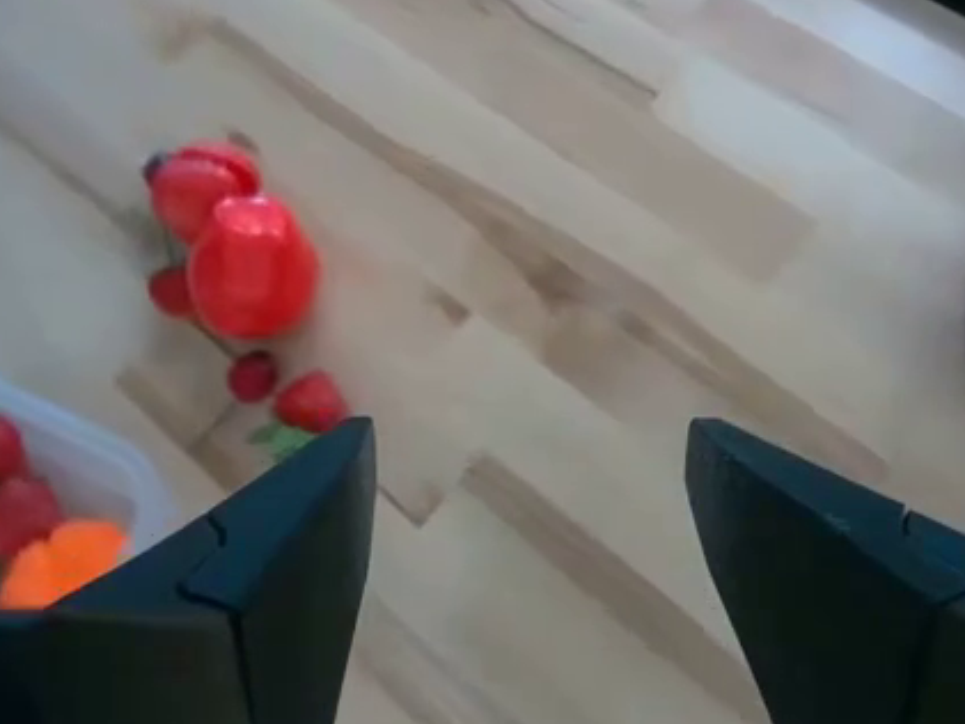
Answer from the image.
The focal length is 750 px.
In camera terms, the target is the glossy red fruit seen at column 250, row 260: what left/right, up/down and forward/back move should the red strawberry seen at column 312, row 406 make to get there?
A: left: 2.5 centimetres, down: 6.0 centimetres, back: 0.2 centimetres
B: right: 2.5 centimetres, up: 6.0 centimetres, back: 0.2 centimetres
C: right: 2.5 centimetres, down: 6.0 centimetres, back: 0.2 centimetres
D: left: 2.5 centimetres, up: 6.0 centimetres, back: 0.2 centimetres
D
Does the width of the glossy red fruit seen at column 250, row 260 exceed 2 centimetres?
A: Yes
B: No
A
